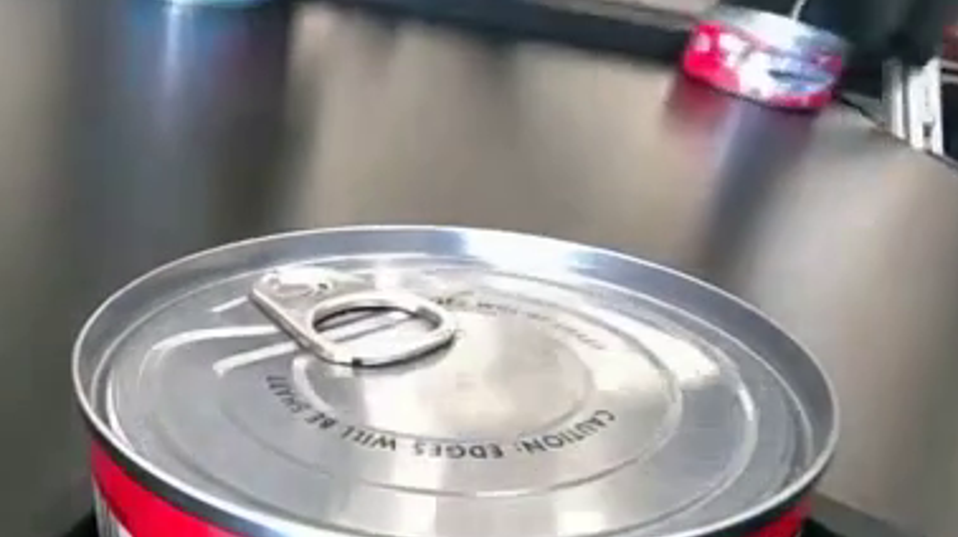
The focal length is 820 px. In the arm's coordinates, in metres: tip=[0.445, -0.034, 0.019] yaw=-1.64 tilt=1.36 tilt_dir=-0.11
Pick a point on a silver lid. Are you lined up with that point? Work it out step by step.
Silver lid: at (414, 393)
Going straight down, the gripper lands at: (438, 510)
Gap right in the image: about -0.008 m
Gap up in the image: about -0.008 m (as if seen from straight overhead; perspective puts the point's pixel above the landing spot)
Image right, in the arm's axes = (cos(yaw), sin(yaw)) = (cos(-1.64), sin(-1.64)) = (-0.069, -0.998)
Image up, in the arm's axes = (-sin(yaw), cos(yaw)) = (0.998, -0.069)
Move = gap right * image right + gap up * image up = -0.008 * (-0.069, -0.998) + (-0.008) * (0.998, -0.069) = (-0.007, 0.009) m
Target = tip + move = (0.445, -0.034) + (-0.007, 0.009) = (0.438, -0.025) m
Distance to move = sqrt((-0.007)^2 + 0.009^2) = 0.011 m
Lined up (within 0.02 m)? 0.011 < 0.02, so yes
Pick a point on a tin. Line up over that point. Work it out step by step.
Tin: at (756, 54)
Going straight down, the gripper lands at: (438, 510)
Gap right in the image: about 0.200 m
Gap up in the image: about 0.378 m
Image right, in the arm's axes = (cos(yaw), sin(yaw)) = (cos(-1.64), sin(-1.64)) = (-0.069, -0.998)
Image up, in the arm's axes = (-sin(yaw), cos(yaw)) = (0.998, -0.069)
Move = gap right * image right + gap up * image up = 0.200 * (-0.069, -0.998) + 0.378 * (0.998, -0.069) = (0.363, -0.226) m
Target = tip + move = (0.445, -0.034) + (0.363, -0.226) = (0.808, -0.260) m
Distance to move = sqrt(0.363^2 + (-0.226)^2) = 0.428 m
Already lined up (within 0.02 m)? 0.428 >= 0.02, so no
